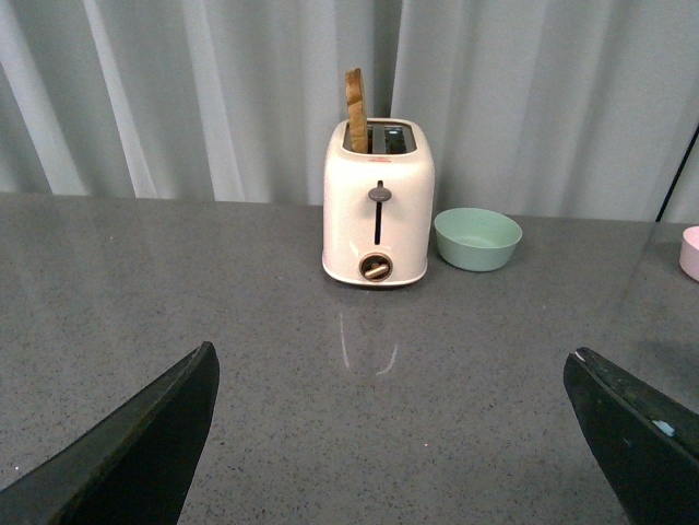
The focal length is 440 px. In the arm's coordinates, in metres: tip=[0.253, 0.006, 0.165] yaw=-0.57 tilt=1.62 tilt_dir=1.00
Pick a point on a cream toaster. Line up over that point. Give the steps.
Cream toaster: at (379, 201)
Where the gripper would land: below the image
Gap right in the image: about 0.028 m
Gap up in the image: about 0.372 m
Image right, in the arm's axes = (cos(yaw), sin(yaw)) = (cos(-0.57), sin(-0.57)) = (0.842, -0.540)
Image up, in the arm's axes = (-sin(yaw), cos(yaw)) = (0.540, 0.842)
Move = gap right * image right + gap up * image up = 0.028 * (0.842, -0.540) + 0.372 * (0.540, 0.842) = (0.224, 0.298) m
Goal = tip + move = (0.253, 0.006) + (0.224, 0.298) = (0.477, 0.304) m
Length of the move = sqrt(0.224^2 + 0.298^2) = 0.373 m
Lined up before the move (within 0.02 m)? 0.373 >= 0.02, so no
